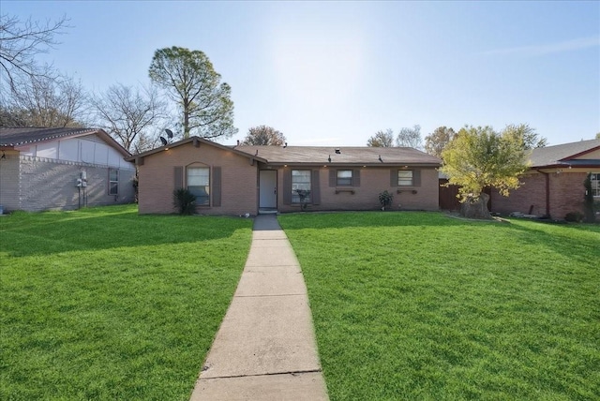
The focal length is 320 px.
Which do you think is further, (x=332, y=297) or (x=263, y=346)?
(x=332, y=297)

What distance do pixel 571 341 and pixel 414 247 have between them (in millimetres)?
4040

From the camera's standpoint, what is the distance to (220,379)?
275 cm

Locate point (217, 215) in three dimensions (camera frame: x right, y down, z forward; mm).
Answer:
(-3675, 644, 14297)

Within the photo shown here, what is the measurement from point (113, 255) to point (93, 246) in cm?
122

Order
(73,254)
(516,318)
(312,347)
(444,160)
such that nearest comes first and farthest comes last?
(312,347) → (516,318) → (73,254) → (444,160)

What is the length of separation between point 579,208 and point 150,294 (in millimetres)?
18392

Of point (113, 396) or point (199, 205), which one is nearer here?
point (113, 396)

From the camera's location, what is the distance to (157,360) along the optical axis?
296 centimetres

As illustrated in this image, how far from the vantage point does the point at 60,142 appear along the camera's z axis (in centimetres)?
1656

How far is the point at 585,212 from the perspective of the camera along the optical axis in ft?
48.9

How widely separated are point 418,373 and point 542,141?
131 feet

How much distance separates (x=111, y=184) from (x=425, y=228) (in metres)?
19.4

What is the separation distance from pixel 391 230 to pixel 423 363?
6942mm

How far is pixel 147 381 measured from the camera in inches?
105

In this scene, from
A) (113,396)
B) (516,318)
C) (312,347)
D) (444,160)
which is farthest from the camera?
(444,160)

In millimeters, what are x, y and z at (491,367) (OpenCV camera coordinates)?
(1722, 1503, 2898)

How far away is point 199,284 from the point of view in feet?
16.3

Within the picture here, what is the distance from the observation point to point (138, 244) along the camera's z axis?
7.76 m

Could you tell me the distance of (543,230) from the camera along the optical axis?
418 inches

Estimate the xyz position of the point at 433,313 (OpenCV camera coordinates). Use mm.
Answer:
(1642, 1388, 3967)

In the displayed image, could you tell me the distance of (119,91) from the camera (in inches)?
1182

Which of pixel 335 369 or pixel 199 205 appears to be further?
pixel 199 205
